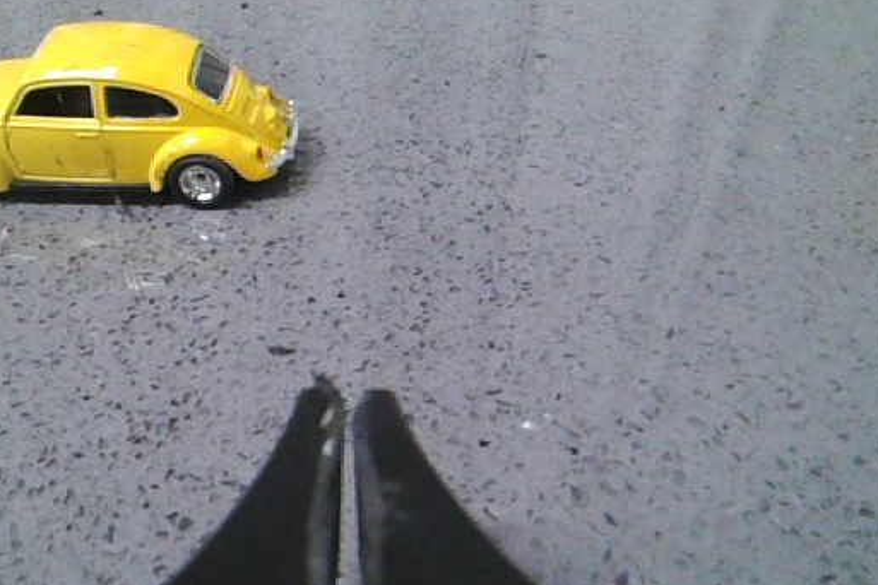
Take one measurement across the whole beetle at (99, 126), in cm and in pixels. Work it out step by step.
Physical size ≈ 4.8 cm
Endpoints: (98, 185), (101, 20)
Apparent size = √((101 - 98)² + (185 - 20)²) = 165 px
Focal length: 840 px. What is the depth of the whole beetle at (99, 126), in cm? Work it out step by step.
Distance = focal length × physical size / apparent size = 840 × 4.8 / 165 = 24.4 cm
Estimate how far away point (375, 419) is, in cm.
10.2
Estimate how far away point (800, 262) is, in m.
0.220
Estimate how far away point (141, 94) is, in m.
0.225
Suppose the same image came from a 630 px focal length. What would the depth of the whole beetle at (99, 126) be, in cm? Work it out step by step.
Distance = focal length × physical size / apparent size = 630 × 4.8 / 165 = 18.3 cm
